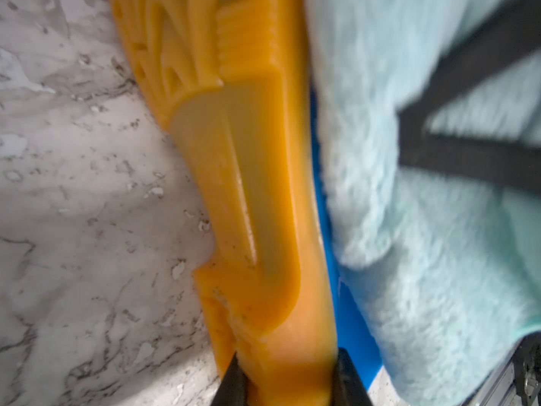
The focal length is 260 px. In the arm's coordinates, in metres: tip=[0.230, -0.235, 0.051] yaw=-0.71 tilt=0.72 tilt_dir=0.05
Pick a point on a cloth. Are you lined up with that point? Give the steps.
Cloth: at (428, 258)
Spot straight below the gripper: (282, 359)
Offset right in the picture ≈ 0.017 m
Offset up in the picture ≈ 0.040 m
Picture right, in the arm's axes = (cos(yaw), sin(yaw)) = (cos(-0.71), sin(-0.71)) = (0.758, -0.652)
Picture up, in the arm's axes = (-sin(yaw), cos(yaw)) = (0.652, 0.758)
Move = offset right · picture right + offset up · picture up = 0.017 · (0.758, -0.652) + 0.040 · (0.652, 0.758) = (0.039, 0.019) m
Goal = tip + move = (0.230, -0.235) + (0.039, 0.019) = (0.269, -0.216) m
Length of the move = √(0.039² + 0.019²) = 0.043 m
Lined up (within 0.02 m)? 0.043 ≥ 0.02, so no
